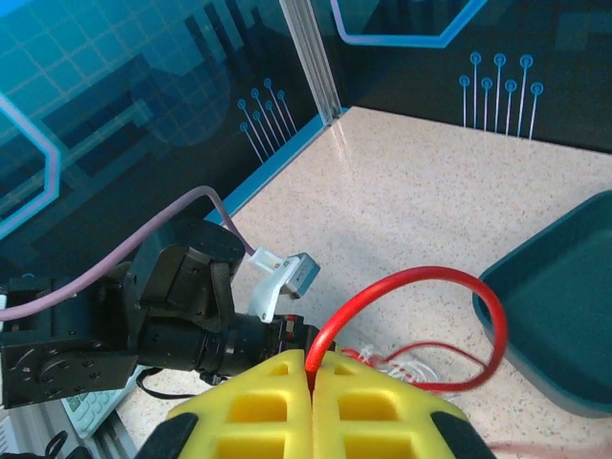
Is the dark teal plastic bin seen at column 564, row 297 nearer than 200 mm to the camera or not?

no

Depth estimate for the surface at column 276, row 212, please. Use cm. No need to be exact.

67 cm

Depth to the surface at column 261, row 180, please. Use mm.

773 mm

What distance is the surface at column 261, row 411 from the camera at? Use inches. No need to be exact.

3 in

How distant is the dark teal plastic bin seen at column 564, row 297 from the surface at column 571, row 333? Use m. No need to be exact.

0.04 m

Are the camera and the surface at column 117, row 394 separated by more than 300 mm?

yes

